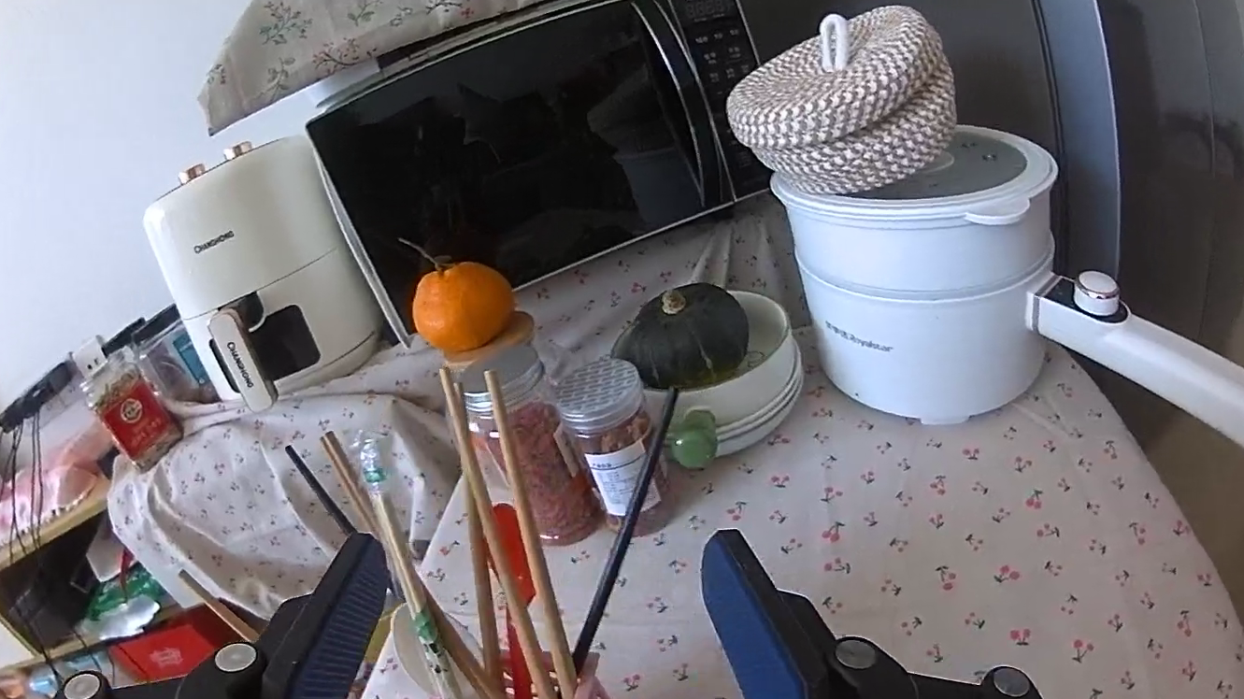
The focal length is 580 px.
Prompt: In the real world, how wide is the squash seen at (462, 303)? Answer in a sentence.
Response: I'd put it at 8.0 cm.

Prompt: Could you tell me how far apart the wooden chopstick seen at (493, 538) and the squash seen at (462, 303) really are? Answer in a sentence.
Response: That's roughly 25.1 cm.

